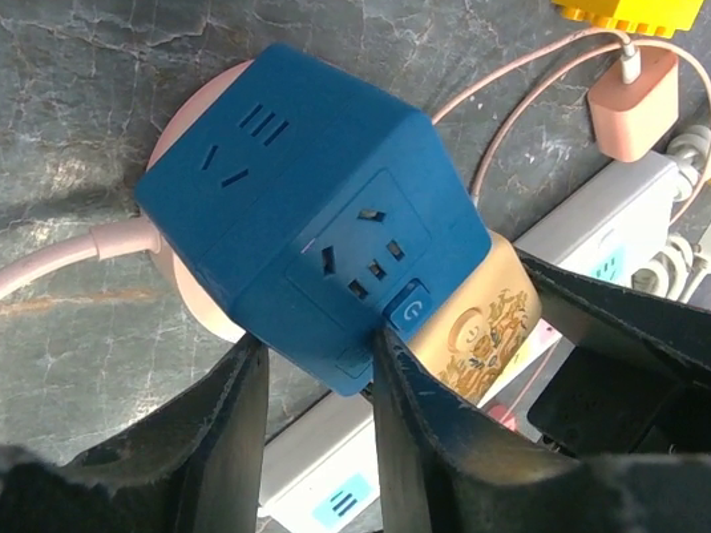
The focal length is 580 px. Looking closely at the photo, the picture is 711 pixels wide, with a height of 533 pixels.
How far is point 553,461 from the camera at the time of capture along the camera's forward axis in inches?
2.60

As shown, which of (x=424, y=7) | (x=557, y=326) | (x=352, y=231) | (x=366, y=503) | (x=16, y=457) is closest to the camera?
(x=16, y=457)

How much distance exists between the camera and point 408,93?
23.1cm

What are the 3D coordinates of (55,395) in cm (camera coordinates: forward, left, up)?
(20.4, 11.1, -4.7)

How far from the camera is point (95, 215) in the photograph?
178 millimetres

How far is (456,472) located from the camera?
0.197 feet

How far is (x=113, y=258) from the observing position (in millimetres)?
190

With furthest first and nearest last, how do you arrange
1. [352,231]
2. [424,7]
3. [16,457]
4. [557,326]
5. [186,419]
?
[557,326] > [424,7] > [352,231] > [186,419] > [16,457]

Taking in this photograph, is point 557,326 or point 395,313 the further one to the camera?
point 557,326

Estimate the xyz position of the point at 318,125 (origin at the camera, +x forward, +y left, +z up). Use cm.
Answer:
(12.7, 0.8, 3.1)

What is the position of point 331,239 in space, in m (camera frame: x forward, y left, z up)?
(0.122, 0.005, 0.006)

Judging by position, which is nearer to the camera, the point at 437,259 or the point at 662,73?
the point at 437,259

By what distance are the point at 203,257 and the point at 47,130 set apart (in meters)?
0.07

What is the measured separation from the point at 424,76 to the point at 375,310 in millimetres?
127

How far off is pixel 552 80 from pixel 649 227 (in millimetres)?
141

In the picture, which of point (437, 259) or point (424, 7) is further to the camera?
point (424, 7)

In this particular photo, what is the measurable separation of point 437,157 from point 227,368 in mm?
63

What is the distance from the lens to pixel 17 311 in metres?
0.18

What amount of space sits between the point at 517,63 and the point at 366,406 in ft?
0.58

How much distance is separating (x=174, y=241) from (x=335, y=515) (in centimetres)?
24.1

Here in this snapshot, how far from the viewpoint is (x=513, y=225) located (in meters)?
0.33

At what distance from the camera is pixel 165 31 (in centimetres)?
16.2

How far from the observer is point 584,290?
0.628 ft
